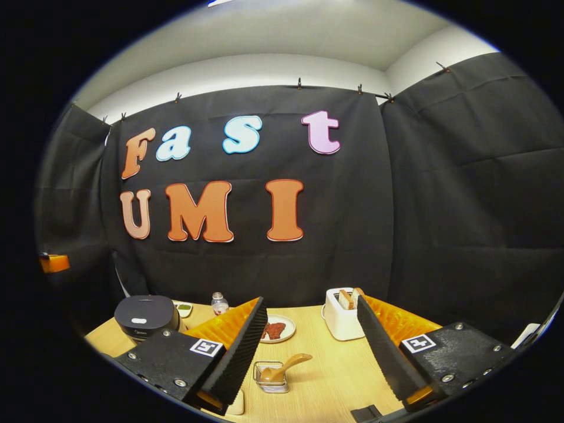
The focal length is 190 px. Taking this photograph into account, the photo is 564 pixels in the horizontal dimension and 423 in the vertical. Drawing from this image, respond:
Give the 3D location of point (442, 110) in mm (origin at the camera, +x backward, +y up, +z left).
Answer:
(-472, 525, -675)

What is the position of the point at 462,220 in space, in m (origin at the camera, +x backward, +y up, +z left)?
(-0.443, -0.031, -0.647)

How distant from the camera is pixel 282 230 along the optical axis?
2.787ft

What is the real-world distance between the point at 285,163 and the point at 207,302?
35.84 inches

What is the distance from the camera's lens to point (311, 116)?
846 millimetres

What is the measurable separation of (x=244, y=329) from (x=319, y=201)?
79.5 centimetres

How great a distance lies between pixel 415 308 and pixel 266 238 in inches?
31.56

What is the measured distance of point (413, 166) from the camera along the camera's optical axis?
2.292 feet

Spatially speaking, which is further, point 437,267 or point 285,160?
point 285,160

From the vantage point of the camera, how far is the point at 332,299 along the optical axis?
1.832 feet

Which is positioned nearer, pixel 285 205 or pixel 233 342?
pixel 233 342

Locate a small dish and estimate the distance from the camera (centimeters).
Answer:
(184, 309), 72.4 centimeters

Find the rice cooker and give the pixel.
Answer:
(146,317)

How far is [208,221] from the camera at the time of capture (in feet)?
2.747

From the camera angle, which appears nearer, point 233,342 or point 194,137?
point 233,342

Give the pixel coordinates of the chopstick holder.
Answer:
[270, 378]

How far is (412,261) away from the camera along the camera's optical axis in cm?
66.8

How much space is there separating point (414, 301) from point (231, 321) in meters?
0.886

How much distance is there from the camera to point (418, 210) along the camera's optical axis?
2.198ft

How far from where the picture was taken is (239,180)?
845 millimetres
